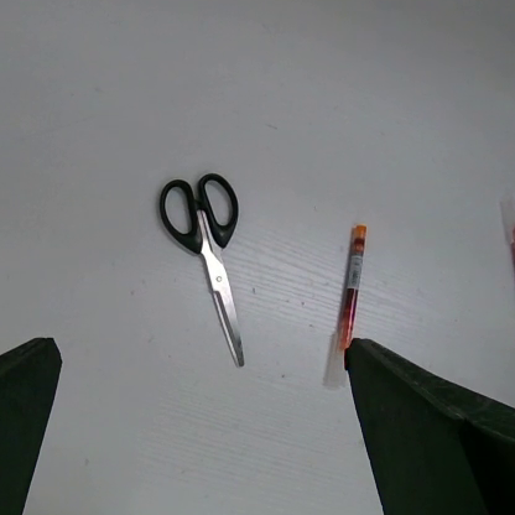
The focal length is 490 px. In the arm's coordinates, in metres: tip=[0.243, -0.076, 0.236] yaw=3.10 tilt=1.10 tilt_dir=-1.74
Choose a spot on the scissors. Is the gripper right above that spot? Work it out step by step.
Scissors: pixel (206, 239)
Where the gripper would land: (145, 374)
Gap right in the picture ≈ 0.045 m
Gap up in the picture ≈ 0.106 m
Picture right, in the arm's axes = (cos(yaw), sin(yaw)) = (cos(3.10), sin(3.10)) = (-0.999, 0.042)
Picture up, in the arm's axes = (-sin(yaw), cos(yaw)) = (-0.042, -0.999)
Move = gap right · picture right + gap up · picture up = 0.045 · (-0.999, 0.042) + 0.106 · (-0.042, -0.999) = (-0.049, -0.104) m
Goal = tip + move = (0.243, -0.076) + (-0.049, -0.104) = (0.194, -0.180) m
Distance to move = √((-0.049)² + (-0.104)²) = 0.115 m
Lined up (within 0.02 m)? 0.115 ≥ 0.02, so no
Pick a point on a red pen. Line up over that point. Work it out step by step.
Red pen: pixel (510, 204)
Where the gripper would land: (145, 374)
Gap right in the picture ≈ 0.348 m
Gap up in the picture ≈ 0.162 m
Picture right, in the arm's axes = (cos(yaw), sin(yaw)) = (cos(3.10), sin(3.10)) = (-0.999, 0.042)
Picture up, in the arm's axes = (-sin(yaw), cos(yaw)) = (-0.042, -0.999)
Move = gap right · picture right + gap up · picture up = 0.348 · (-0.999, 0.042) + 0.162 · (-0.042, -0.999) = (-0.354, -0.147) m
Goal = tip + move = (0.243, -0.076) + (-0.354, -0.147) = (-0.111, -0.223) m
Distance to move = √((-0.354)² + (-0.147)²) = 0.383 m
Lined up to begin with (within 0.02 m)? 0.383 ≥ 0.02, so no
